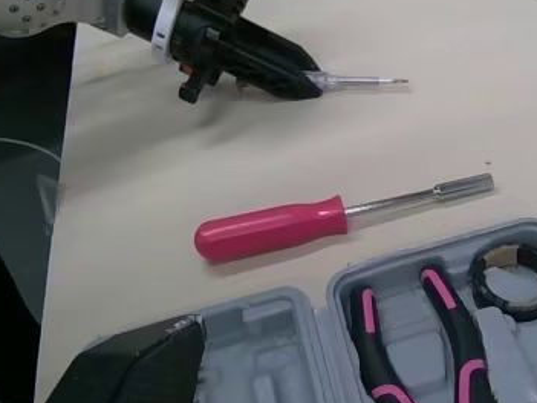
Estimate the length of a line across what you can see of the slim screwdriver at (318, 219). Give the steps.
True size ≈ 17.4 cm
Edge pixels: (195, 246), (492, 182)
Apparent size = √((492 − 195)² + (246 − 182)²) = 304 px
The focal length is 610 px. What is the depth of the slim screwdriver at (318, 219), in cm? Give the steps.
Depth = focal length × true size / apparent size = 610 × 17.4 / 304 = 34.9 cm
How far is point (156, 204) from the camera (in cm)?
38.9
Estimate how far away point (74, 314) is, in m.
0.34
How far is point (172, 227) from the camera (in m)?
0.37
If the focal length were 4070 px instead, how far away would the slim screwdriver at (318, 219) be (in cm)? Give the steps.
Depth = focal length × true size / apparent size = 4070 × 17.4 / 304 = 233.0 cm
